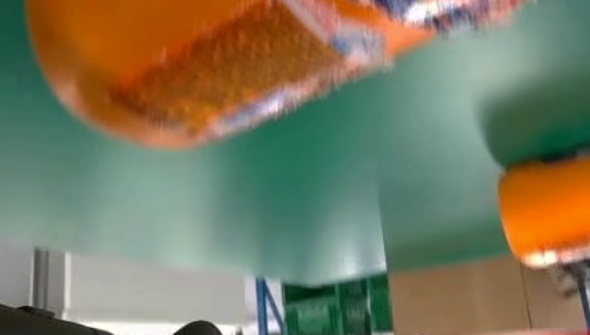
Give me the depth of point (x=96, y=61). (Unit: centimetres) About 15.8 cm
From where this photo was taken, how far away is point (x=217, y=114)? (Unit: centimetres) About 17.9 cm
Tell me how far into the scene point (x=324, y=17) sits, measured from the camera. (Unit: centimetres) About 14.6 cm
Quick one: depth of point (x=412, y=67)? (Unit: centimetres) About 31.5 cm
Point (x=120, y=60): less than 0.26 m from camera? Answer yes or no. Yes
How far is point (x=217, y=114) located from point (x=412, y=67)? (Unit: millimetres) About 164 mm
